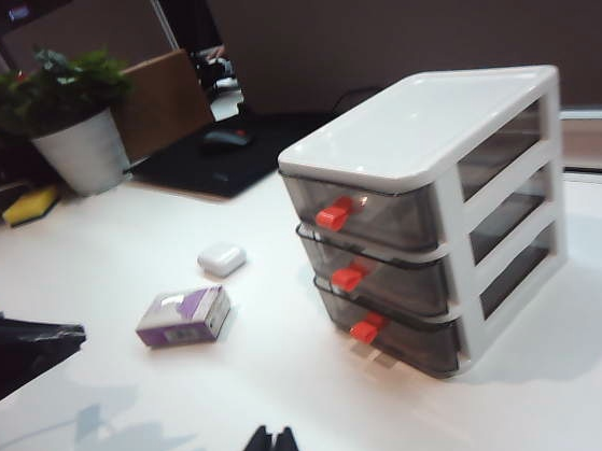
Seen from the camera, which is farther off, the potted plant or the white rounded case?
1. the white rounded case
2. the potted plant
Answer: 2.
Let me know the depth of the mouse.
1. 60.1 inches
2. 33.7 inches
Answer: 2.
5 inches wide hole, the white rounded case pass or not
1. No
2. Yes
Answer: 2.
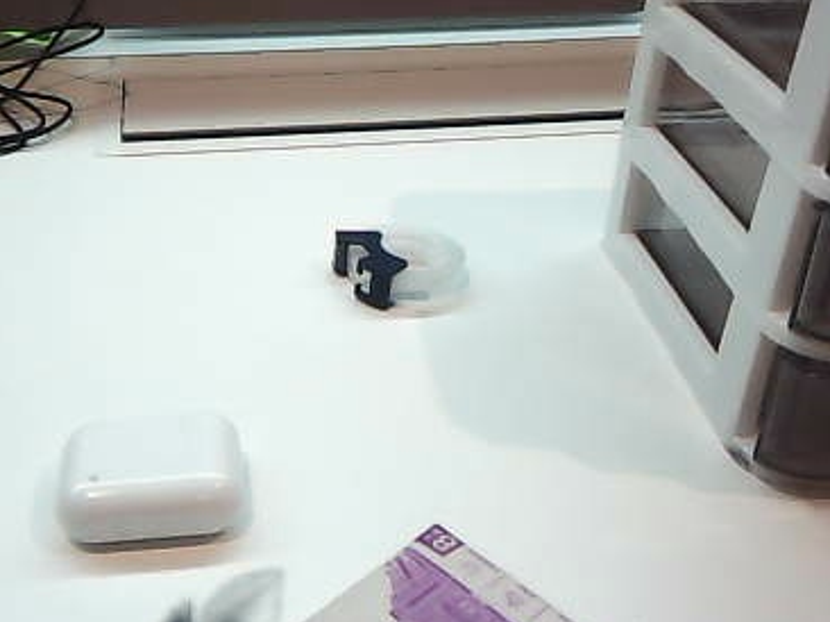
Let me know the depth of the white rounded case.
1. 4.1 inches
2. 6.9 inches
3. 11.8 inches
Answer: 3.
